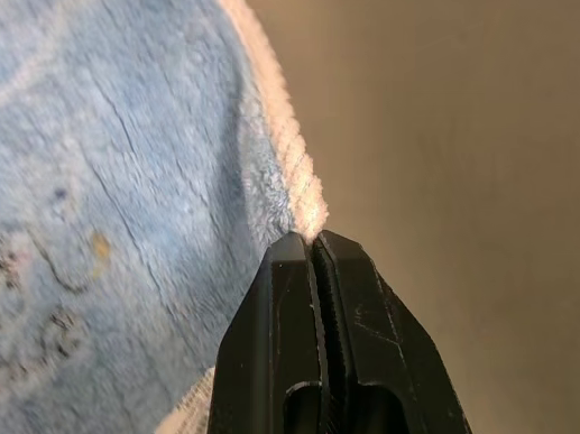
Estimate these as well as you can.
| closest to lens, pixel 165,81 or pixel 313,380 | pixel 313,380 |
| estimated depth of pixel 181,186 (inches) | 4.5 |
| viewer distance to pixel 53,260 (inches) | 4.4 |
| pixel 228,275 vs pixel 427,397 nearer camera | pixel 427,397 |
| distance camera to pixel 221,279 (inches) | 4.3 |
